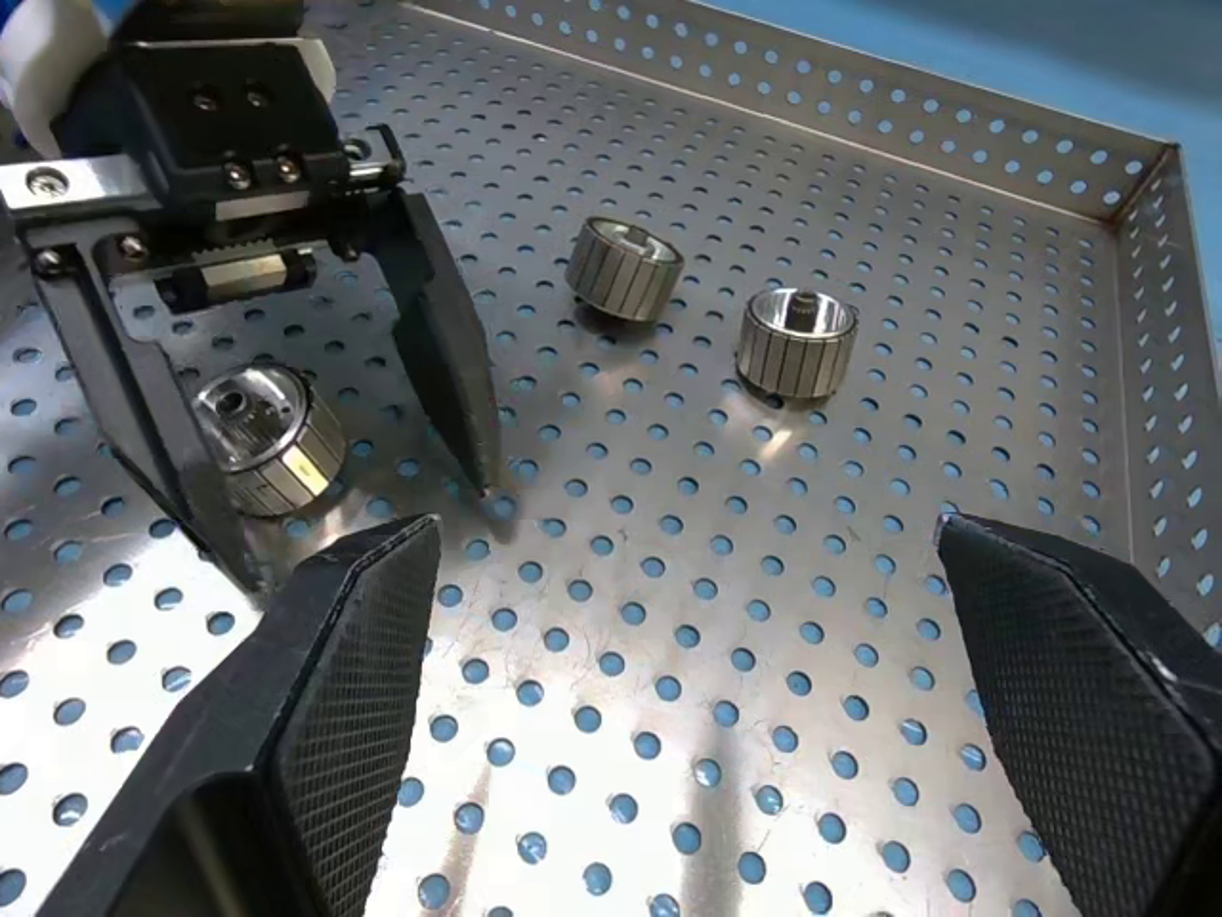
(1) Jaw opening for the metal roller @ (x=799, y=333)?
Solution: I'd estimate 3.5 cm.
